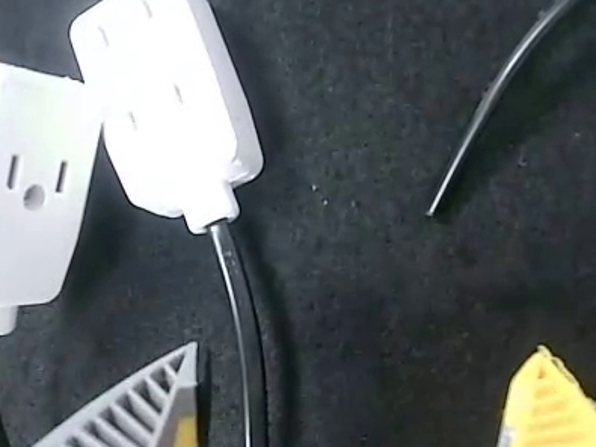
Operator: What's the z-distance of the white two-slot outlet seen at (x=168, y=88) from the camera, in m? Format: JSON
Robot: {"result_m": 0.146}
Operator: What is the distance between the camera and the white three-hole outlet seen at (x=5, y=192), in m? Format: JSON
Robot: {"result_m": 0.143}
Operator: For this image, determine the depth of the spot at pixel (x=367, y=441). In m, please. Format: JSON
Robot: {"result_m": 0.139}
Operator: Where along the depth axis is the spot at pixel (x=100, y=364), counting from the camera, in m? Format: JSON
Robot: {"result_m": 0.160}
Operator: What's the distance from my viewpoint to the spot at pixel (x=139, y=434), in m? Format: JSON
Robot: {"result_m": 0.100}
